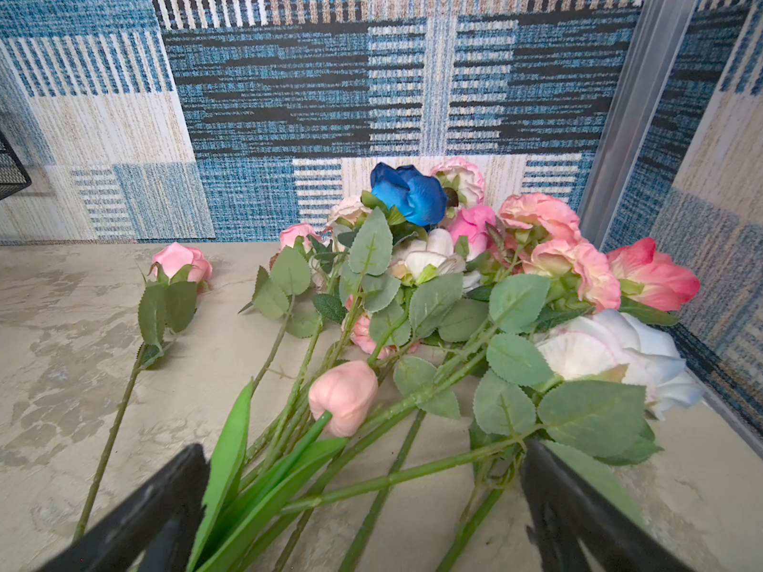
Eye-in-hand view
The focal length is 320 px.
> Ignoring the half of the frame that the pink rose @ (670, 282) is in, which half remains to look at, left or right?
Left
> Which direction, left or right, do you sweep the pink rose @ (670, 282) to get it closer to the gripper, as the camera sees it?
Left
